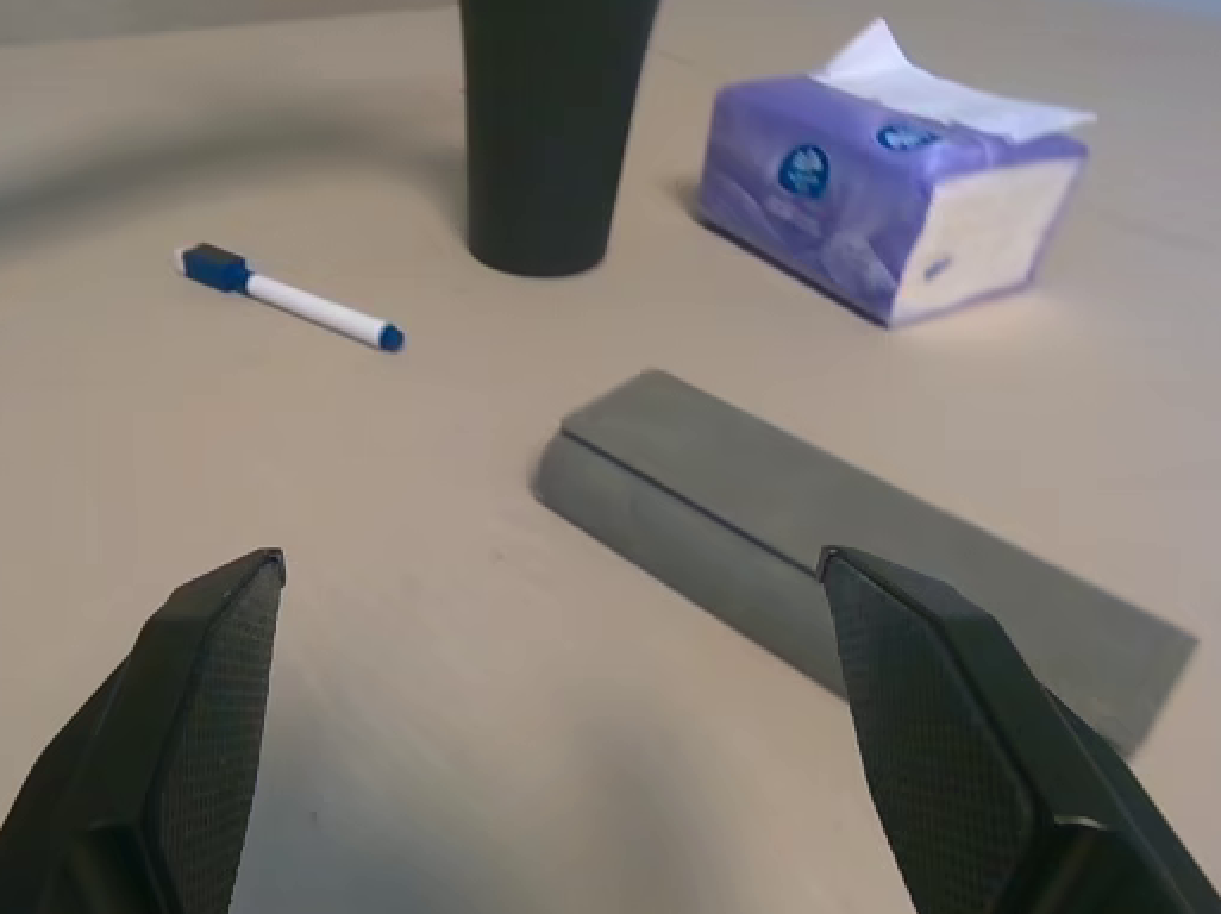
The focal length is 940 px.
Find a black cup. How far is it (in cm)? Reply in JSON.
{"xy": [553, 24], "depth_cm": 31.8}
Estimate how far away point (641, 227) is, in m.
0.436
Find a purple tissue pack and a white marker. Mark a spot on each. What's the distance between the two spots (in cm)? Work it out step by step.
Purple tissue pack: pixel (903, 186), depth ≈ 33.6 cm
White marker: pixel (210, 265), depth ≈ 36.9 cm
Gap across the image ≈ 26.0 cm
Depth gap = 36.9 − 33.6 = 3.3 cm
Distance = √(gap across the image² + depth gap²) = √(26.0² + 3.3²) = 26.2 cm
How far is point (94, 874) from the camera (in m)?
0.078
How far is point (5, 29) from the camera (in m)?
0.826
